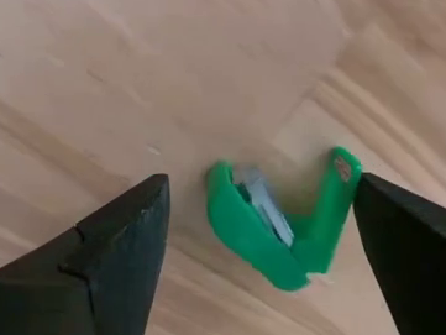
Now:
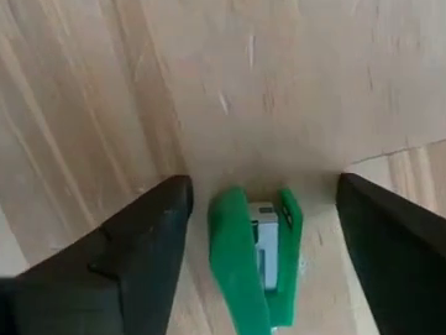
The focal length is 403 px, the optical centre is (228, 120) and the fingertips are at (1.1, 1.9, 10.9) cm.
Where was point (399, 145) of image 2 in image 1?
[310, 80]
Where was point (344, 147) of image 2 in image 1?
[264, 120]
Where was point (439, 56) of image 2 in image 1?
out of view
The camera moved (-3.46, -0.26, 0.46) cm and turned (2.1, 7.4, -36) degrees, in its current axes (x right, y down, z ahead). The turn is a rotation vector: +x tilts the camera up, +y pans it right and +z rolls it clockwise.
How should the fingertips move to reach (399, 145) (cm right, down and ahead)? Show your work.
Match in image 1: (310, 80)
Lens distortion: small
Without the rotation = (310, 80) rotated by (-2.1, -7.4, 36) degrees = (263, 134)
Disparity in x = 263 - 399 = -136 px
Pixels from centre = 263 - 228 = 35 px
Depth = (focal length * move right - pixels from centre * move ahead) / disparity = (403 * (-3.46) - 35 * 0.46) / (-136) = (-1394.38 - 16.1) / (-136) = -1410.48 / (-136) = 10.4 cm
Right of the camera = (x - centre x) * depth / focal length = (399 - 228) * 10.4 / 403 = 4.4 cm
Down from the camera = (y - centre y) * depth / focal length = (145 - 120) * 10.4 / 403 = 0.6 cm
From the fingertips = (right, down, depth) - fingertips = (4.4, 0.6, 10.4) - (1.1, 1.9, 10.9) = (3.3, -1.3, -0.5) cm
Between the fingers? maybe
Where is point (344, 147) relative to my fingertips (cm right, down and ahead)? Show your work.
Match in image 1: (264, 120)
Lens distortion: small
Without the rotation = (264, 120) rotated by (-2.1, -7.4, 36) degrees = (204, 139)
Disparity in x = 204 - 344 = -140 px
Pixels from centre = 204 - 228 = -24 px
Depth = (focal length * move right - pixels from centre * move ahead) / disparity = (403 * (-3.46) - (-24) * 0.46) / (-140) = (-1394.38 - (-11.04)) / (-140) = -1383.34 / (-140) = 9.9 cm
Right of the camera = (x - centre x) * depth / focal length = (344 - 228) * 9.9 / 403 = 2.8 cm
Down from the camera = (y - centre y) * depth / focal length = (147 - 120) * 9.9 / 403 = 0.7 cm
From the fingertips = (right, down, depth) - fingertips = (2.8, 0.7, 9.9) - (1.1, 1.9, 10.9) = (1.7, -1.2, -1.0) cm
Between the fingers? maybe
